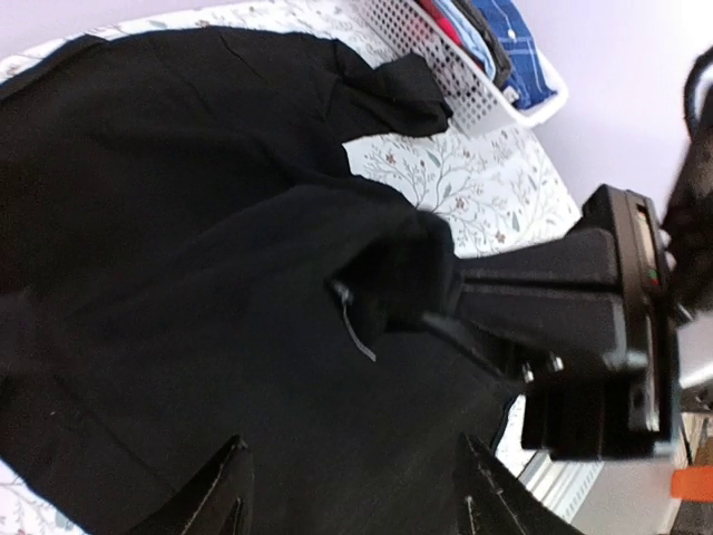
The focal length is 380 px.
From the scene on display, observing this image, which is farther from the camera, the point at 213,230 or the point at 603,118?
the point at 603,118

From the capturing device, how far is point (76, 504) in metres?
0.192

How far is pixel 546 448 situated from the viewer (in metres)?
0.121

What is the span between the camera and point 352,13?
50.7 cm

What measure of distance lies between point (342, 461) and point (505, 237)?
351 mm

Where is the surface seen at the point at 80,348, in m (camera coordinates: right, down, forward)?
(-0.206, 0.065, 0.232)

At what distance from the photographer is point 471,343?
135mm

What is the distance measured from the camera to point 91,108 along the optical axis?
27.9 cm

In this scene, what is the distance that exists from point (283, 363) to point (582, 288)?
24.7 centimetres

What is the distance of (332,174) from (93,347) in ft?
0.894

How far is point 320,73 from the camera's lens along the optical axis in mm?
410

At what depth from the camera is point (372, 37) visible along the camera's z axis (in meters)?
0.505

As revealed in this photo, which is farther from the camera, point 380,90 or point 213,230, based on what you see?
point 380,90

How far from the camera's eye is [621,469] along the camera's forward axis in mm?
471

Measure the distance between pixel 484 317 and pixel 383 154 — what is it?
1.153 ft

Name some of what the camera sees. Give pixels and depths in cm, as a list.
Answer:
- white basket [440, 50]: 43.5 cm
- blue checked shirt [518, 39]: 51.9 cm

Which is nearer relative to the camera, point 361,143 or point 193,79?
point 193,79

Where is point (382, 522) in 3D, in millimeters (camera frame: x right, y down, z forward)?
(27, 235, 289)
